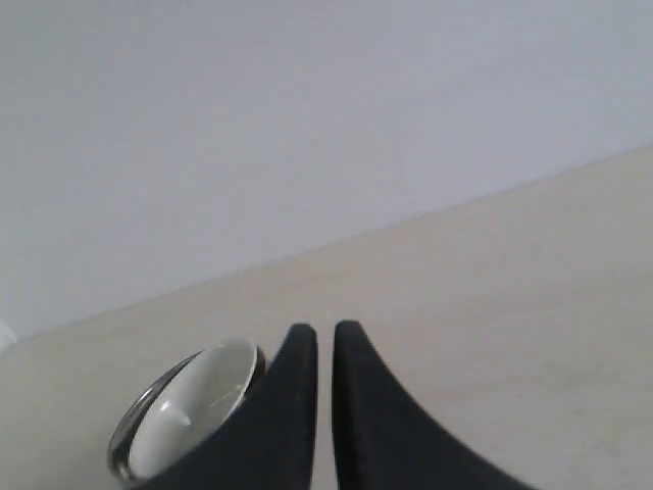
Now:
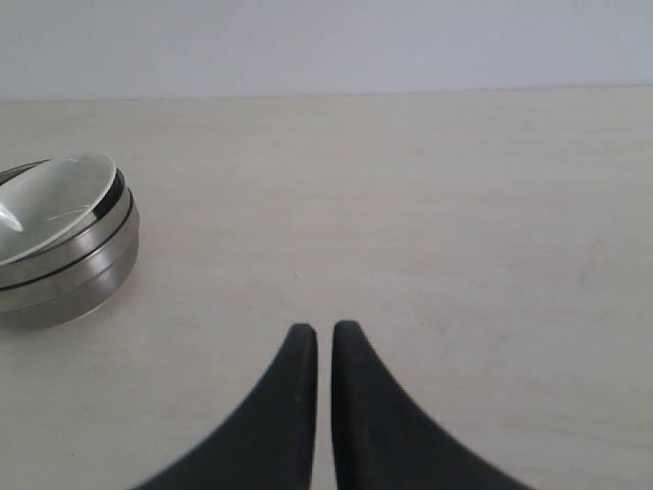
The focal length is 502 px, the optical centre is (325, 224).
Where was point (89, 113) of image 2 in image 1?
[225, 292]
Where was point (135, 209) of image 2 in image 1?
hidden
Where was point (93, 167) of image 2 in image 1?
[237, 349]
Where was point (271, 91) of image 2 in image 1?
[373, 229]
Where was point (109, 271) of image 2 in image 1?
hidden
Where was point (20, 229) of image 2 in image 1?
[189, 422]
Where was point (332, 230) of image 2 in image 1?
[465, 357]
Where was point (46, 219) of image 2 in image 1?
[207, 407]
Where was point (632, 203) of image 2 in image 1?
out of view
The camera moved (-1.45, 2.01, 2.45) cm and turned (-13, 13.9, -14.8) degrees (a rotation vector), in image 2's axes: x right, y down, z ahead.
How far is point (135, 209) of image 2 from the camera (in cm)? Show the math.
Match in image 1: hidden, so can't triangulate
Depth by eye ≈ 38.6 cm
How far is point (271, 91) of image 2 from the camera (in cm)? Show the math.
Match in image 1: (373, 229)
Lens distortion: small
With the camera's turn undone = (373, 229) rotated by (13, -13.9, 14.8) degrees = (263, 110)
Shift in y = 110 - 91 = 19 px
Pixels from centre = 110 - 224 = -114 px
Depth = (focal length × move down - pixels from centre × move ahead) / shift = (502 × 2.01 - (-114) × 2.45) / 19 = (1009.02 - (-279.3)) / 19 = 1288.32 / 19 = 67.8 cm
